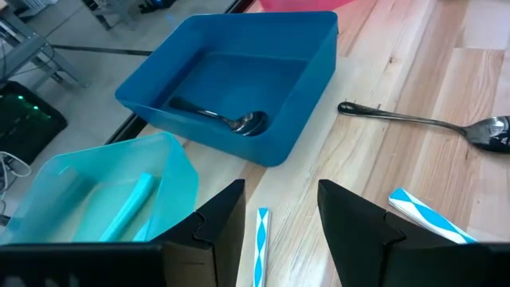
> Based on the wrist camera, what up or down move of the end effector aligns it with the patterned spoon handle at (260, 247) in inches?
4.2 inches down.
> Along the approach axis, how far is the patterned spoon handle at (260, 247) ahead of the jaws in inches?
3.4 inches.
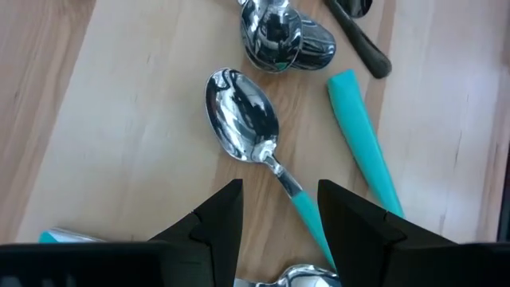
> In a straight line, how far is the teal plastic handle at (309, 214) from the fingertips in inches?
2.2 inches.
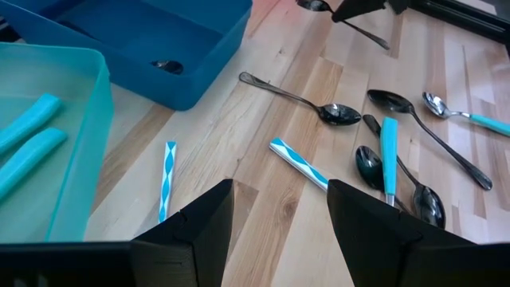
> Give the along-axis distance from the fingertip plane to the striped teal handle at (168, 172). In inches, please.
5.6 inches.
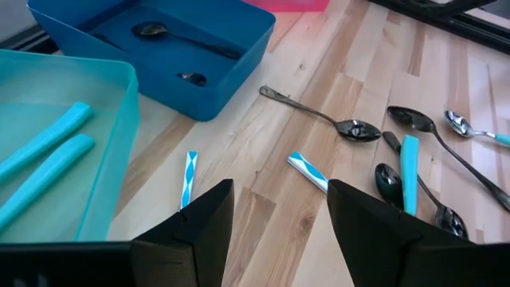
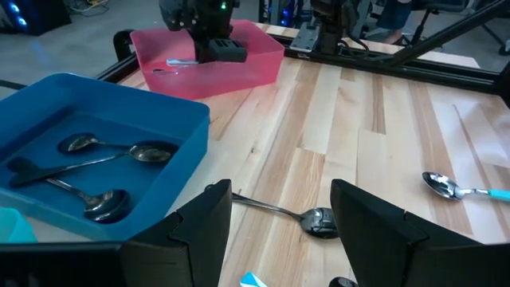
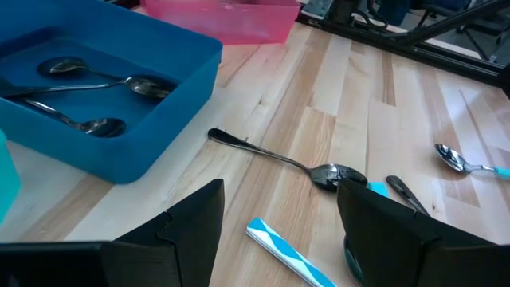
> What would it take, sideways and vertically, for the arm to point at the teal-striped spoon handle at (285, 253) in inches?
0.4 inches right / 3.6 inches down.
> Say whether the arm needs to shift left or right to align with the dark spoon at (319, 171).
Right.
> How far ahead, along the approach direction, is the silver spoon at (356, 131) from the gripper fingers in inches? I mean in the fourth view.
9.0 inches.
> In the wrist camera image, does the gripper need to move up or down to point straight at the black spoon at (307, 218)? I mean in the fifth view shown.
Down.
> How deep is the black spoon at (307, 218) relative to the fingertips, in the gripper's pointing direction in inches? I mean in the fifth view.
5.7 inches.
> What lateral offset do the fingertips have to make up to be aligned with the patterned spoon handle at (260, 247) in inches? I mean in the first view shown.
0.3 inches left.
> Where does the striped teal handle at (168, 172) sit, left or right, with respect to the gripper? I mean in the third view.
Left.
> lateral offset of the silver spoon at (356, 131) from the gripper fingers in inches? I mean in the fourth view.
4.7 inches right.
